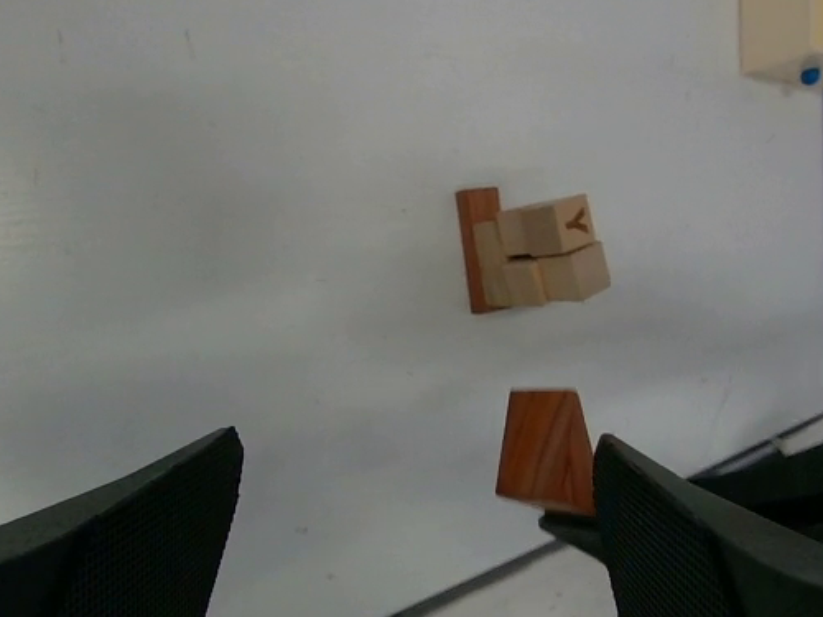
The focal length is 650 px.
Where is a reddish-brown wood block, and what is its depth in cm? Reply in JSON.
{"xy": [547, 449], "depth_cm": 24.1}
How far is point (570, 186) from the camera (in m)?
0.529
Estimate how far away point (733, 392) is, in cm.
68.6
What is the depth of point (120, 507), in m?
0.094
